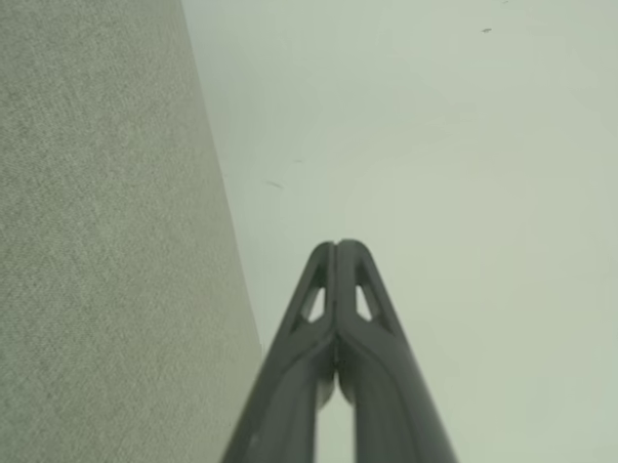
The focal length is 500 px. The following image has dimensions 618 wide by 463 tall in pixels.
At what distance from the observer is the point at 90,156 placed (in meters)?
0.237

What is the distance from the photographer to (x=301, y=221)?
2.110 feet

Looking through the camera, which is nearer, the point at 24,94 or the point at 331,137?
the point at 24,94

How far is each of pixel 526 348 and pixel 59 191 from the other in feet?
2.045

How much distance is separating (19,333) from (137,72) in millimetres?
161

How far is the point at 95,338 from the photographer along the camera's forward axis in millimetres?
240

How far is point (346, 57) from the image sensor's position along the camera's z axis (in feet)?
1.682

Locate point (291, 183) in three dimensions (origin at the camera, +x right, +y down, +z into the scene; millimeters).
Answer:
(-20, -58, 610)

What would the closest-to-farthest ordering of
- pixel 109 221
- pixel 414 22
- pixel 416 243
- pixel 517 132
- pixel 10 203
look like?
pixel 10 203 → pixel 109 221 → pixel 414 22 → pixel 517 132 → pixel 416 243

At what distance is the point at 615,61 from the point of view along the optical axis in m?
0.489

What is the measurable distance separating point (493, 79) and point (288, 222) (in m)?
0.297

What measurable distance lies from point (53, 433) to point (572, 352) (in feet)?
2.101

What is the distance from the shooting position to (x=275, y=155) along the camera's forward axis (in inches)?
23.19

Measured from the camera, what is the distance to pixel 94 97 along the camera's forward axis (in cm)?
24.0

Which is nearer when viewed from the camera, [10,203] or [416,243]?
[10,203]

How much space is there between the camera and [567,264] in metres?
0.597

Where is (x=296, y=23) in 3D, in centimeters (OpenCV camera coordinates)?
(-1.1, -21.0, 49.5)

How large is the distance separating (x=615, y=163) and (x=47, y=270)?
1.828 ft

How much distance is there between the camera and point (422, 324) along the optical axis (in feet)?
2.267

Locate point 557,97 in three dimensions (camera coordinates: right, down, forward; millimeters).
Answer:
(265, -142, 517)

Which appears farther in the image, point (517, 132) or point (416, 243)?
point (416, 243)

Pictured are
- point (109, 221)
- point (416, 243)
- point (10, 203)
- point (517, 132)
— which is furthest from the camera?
point (416, 243)

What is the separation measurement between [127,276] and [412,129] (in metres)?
0.382
